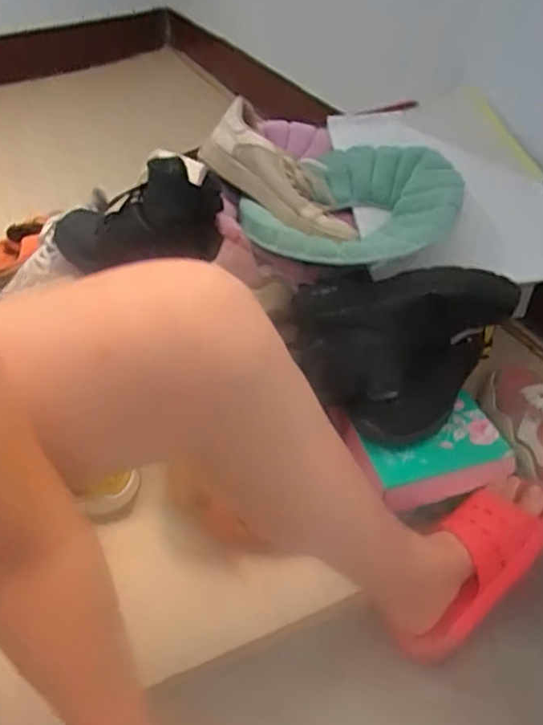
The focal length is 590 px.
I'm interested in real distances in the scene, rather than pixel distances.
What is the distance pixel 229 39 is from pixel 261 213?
1146 millimetres

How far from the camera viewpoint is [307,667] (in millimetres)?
637

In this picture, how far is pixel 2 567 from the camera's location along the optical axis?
12.81 inches

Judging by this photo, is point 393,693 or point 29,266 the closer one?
point 393,693

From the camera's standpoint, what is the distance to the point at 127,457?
0.408 metres

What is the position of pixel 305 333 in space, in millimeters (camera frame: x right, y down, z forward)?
(43, -36, 744)

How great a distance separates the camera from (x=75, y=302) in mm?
381

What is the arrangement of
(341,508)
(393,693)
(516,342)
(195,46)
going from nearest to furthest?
(341,508), (393,693), (516,342), (195,46)

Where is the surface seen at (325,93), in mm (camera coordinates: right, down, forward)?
(120, -598, 1318)

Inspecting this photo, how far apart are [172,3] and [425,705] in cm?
205.4

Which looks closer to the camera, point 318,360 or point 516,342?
point 318,360

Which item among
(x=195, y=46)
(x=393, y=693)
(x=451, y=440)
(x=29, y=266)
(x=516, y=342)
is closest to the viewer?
(x=393, y=693)

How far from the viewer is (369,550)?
0.587m

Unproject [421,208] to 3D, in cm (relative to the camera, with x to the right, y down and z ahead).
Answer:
(19.0, -19.5, 74.7)

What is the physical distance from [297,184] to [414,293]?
212 mm

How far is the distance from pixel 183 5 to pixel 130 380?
1828 mm

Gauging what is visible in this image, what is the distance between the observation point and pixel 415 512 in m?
0.725

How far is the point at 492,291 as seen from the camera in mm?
668

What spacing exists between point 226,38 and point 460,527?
152.5 cm

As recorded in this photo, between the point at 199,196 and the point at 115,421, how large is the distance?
0.423m

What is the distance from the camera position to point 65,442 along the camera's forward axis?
39.0 cm

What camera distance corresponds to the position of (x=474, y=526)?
650mm

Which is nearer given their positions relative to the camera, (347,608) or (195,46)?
(347,608)
